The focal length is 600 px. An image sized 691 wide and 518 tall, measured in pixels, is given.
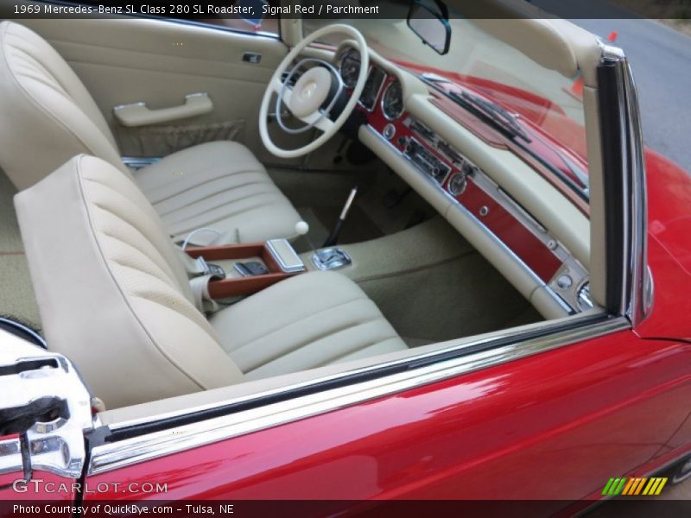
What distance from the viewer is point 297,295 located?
5.90 ft

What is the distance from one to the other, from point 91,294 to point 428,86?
1.76 m

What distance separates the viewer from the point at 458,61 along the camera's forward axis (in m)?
2.37

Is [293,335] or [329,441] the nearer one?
[329,441]

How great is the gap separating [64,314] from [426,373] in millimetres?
597

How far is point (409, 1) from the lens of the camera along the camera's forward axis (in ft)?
7.21

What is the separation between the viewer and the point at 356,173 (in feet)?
9.52

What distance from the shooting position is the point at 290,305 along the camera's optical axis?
1.76 m

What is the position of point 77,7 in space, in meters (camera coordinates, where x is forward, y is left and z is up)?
(2.21, 0.99, 0.93)

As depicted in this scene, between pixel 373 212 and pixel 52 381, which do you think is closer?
pixel 52 381

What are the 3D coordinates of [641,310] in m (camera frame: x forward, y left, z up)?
(1.31, -0.65, -0.11)

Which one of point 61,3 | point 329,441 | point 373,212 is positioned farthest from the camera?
point 373,212

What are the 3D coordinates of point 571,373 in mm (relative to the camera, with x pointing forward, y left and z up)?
(1179, -447, -226)

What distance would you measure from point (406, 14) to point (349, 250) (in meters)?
0.95

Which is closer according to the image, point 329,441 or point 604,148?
point 329,441

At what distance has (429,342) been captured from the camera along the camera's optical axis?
2.24m

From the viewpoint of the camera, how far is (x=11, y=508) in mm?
679

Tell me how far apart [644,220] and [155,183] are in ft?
5.91

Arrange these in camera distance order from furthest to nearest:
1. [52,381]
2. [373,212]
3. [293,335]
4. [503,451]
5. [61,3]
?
[373,212]
[61,3]
[293,335]
[503,451]
[52,381]

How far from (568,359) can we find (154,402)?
2.62ft

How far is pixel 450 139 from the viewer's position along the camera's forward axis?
2061 mm

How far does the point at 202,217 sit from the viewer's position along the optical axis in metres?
2.22

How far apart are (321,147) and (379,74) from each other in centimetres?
50
